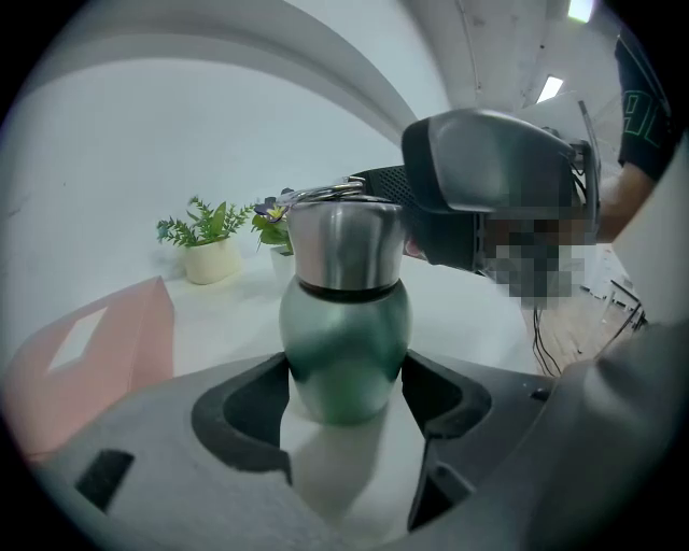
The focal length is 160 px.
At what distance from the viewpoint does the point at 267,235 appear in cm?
18.6

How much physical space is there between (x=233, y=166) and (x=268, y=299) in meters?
0.369

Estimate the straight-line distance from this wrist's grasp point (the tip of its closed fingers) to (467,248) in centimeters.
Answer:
11.9

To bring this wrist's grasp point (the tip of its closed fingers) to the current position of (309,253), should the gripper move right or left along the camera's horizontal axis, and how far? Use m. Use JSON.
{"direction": "left", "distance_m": 0.020}

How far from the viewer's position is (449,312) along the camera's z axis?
21.5 centimetres

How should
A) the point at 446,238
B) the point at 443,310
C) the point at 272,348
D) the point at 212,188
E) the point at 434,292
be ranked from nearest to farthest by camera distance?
the point at 446,238
the point at 272,348
the point at 443,310
the point at 434,292
the point at 212,188

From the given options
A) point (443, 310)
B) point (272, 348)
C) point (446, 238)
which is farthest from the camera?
point (443, 310)

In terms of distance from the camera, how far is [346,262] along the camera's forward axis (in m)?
0.053

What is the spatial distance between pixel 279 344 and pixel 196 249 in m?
0.264

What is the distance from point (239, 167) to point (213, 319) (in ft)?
1.269

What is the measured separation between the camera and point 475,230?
0.106 m

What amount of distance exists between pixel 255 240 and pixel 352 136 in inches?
24.36

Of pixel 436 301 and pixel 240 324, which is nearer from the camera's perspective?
pixel 240 324

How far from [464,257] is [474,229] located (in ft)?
0.081

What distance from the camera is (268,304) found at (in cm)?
23.0

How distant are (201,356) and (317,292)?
7.22 inches

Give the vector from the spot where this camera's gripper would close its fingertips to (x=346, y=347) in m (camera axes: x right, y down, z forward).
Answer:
(-0.007, -0.026, -0.052)

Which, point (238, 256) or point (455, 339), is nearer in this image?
point (455, 339)

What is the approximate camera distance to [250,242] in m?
0.420

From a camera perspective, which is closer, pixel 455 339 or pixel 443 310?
pixel 455 339

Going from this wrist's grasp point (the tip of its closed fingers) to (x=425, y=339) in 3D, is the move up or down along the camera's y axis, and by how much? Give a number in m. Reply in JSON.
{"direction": "down", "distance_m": 0.024}

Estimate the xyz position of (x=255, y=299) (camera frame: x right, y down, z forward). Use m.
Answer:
(-0.142, 0.041, 0.239)

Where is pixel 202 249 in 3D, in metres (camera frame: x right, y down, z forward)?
(-0.274, -0.048, 0.255)

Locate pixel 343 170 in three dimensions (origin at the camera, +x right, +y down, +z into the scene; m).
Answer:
(-0.003, -0.442, 0.626)

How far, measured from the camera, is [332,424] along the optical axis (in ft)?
0.293

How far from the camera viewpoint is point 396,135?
0.869 metres

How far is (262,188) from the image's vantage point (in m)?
0.407
